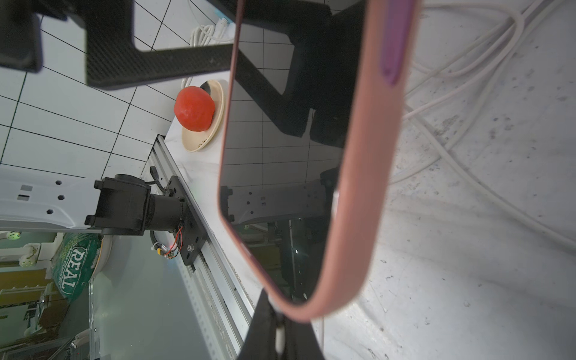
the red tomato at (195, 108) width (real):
7 cm
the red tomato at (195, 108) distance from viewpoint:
38 cm
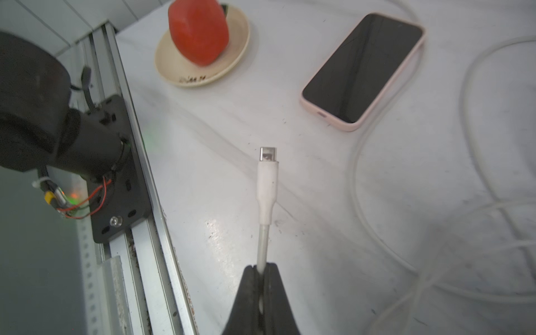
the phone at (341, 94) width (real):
7 cm
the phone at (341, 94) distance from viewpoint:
21 cm
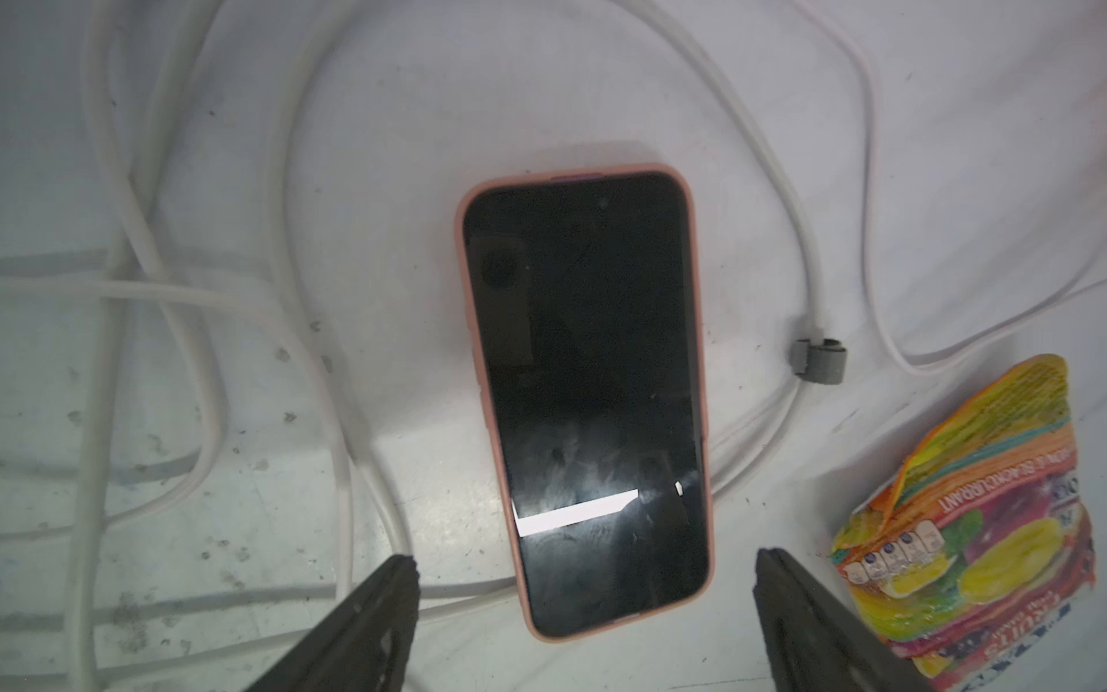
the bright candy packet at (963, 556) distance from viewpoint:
16 cm
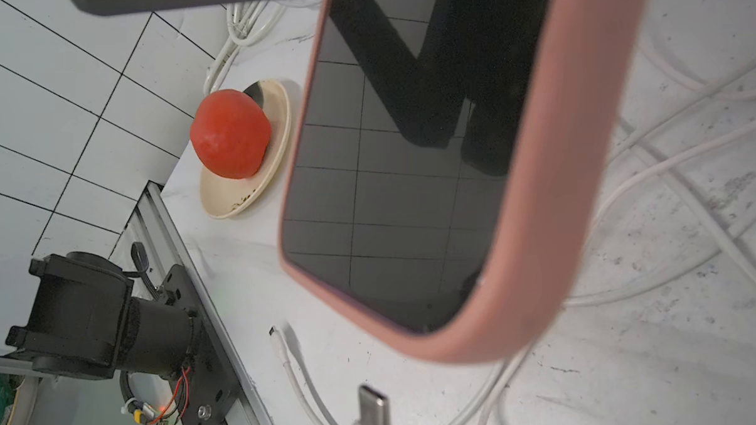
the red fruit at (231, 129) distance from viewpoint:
40 cm
